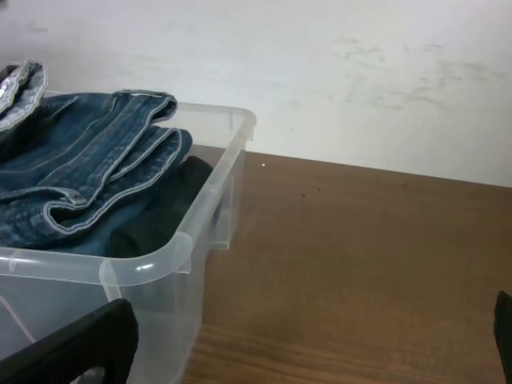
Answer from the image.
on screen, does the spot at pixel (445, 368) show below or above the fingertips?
below
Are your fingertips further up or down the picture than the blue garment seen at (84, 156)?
down
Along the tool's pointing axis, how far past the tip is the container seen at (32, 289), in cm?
about 7.1 centimeters
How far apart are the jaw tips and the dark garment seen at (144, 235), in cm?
about 19.2 centimeters
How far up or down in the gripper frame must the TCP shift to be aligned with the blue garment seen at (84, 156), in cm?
2.1 centimeters down
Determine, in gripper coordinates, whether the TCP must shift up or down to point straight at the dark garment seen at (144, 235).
down
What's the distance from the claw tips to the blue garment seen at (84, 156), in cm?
about 26.8 centimeters
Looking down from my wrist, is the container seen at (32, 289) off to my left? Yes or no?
yes
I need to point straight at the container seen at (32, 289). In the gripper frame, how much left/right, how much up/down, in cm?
14.3 centimeters left, then 5.2 centimeters down
